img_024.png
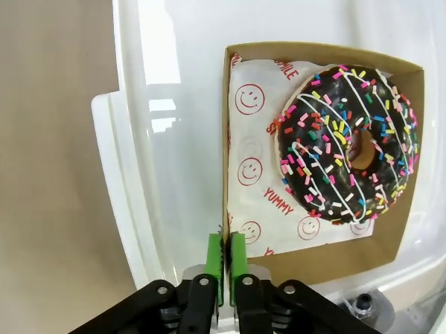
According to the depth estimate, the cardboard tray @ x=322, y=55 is 134 millimetres from the camera.
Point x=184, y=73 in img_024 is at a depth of 147 millimetres.
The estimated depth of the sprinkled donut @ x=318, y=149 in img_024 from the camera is 132 millimetres.
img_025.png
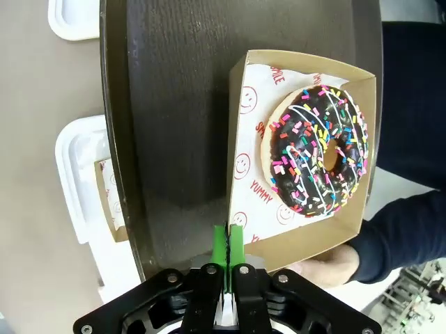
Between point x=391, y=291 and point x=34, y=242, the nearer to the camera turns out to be point x=34, y=242.
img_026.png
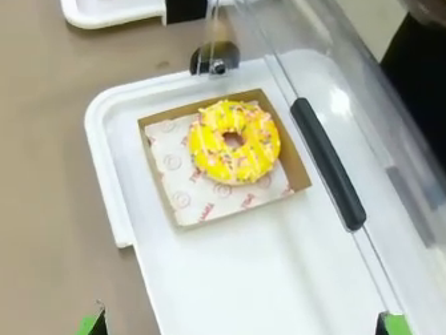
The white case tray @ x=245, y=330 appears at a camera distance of 425 millimetres.
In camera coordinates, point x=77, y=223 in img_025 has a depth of 320 millimetres.
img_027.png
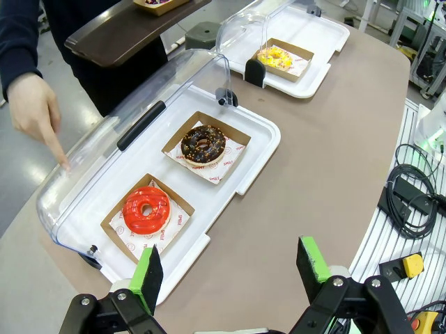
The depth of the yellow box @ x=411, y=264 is 491 millimetres.
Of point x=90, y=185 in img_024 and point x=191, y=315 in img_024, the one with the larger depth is point x=90, y=185 in img_024.
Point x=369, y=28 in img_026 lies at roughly 1907 millimetres from the camera.
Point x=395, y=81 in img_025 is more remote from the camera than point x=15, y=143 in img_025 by 111 millimetres.
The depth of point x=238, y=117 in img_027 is 558 millimetres.
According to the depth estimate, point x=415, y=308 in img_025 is 4016 millimetres from the camera.
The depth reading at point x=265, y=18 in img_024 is 144 millimetres.
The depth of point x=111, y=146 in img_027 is 337 millimetres.
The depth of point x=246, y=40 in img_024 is 147 millimetres.
